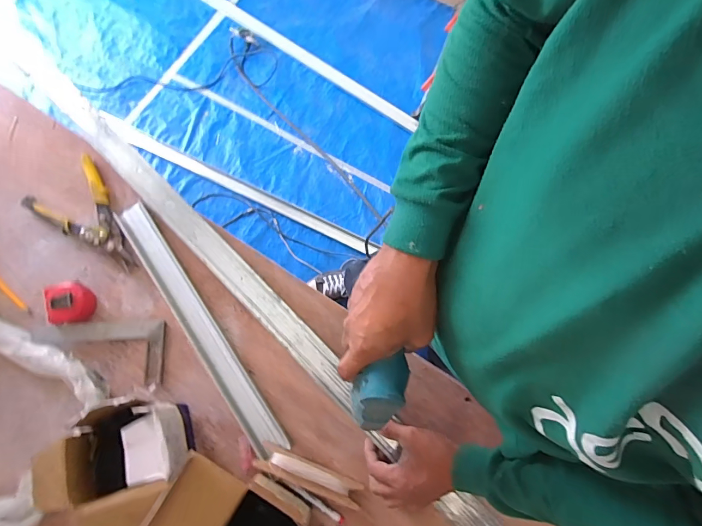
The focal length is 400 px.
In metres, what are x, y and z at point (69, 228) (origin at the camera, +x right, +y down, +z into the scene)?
(-0.473, -0.058, 0.665)

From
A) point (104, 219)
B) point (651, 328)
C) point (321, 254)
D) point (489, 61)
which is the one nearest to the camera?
point (651, 328)

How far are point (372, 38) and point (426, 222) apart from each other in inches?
60.95

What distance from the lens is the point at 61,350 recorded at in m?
0.610

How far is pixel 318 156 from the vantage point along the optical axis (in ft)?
4.847

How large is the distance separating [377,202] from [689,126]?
128.3 centimetres

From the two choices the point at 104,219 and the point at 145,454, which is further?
the point at 104,219

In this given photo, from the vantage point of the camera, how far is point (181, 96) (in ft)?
5.009

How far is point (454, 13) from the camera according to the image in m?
1.569

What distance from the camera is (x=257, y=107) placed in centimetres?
151.5

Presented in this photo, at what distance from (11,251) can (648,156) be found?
86.5cm

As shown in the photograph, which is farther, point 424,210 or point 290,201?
point 290,201

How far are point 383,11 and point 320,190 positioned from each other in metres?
0.835

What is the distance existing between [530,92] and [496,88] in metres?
0.080

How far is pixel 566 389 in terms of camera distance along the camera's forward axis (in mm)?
277

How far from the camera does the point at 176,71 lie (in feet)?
5.052

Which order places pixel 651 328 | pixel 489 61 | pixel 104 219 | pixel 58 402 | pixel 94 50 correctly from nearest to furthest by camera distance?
1. pixel 651 328
2. pixel 489 61
3. pixel 58 402
4. pixel 104 219
5. pixel 94 50

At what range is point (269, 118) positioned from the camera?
1514 millimetres

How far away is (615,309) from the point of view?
206 mm

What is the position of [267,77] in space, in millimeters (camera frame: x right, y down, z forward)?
(-328, -735, 1561)

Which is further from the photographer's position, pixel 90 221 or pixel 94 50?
pixel 94 50

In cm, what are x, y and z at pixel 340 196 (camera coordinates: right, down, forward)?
(-3.9, -24.2, 143.5)

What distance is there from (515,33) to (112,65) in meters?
1.764
